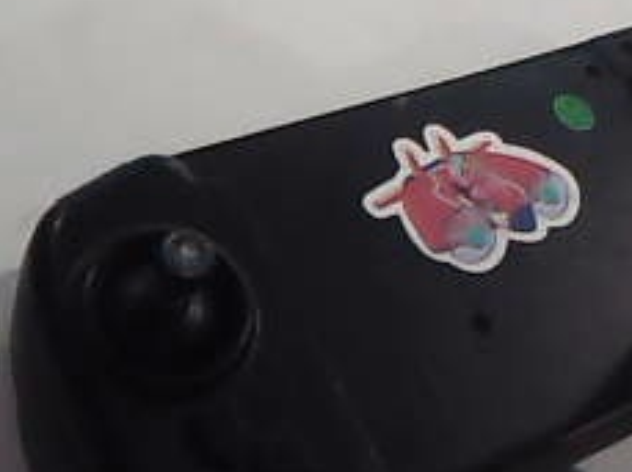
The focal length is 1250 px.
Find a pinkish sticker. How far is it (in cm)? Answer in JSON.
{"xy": [476, 191], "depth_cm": 26.8}
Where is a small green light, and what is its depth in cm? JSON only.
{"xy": [575, 109], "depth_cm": 29.3}
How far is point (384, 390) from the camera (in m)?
0.230
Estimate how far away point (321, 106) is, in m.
0.307
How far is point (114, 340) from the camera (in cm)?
21.2
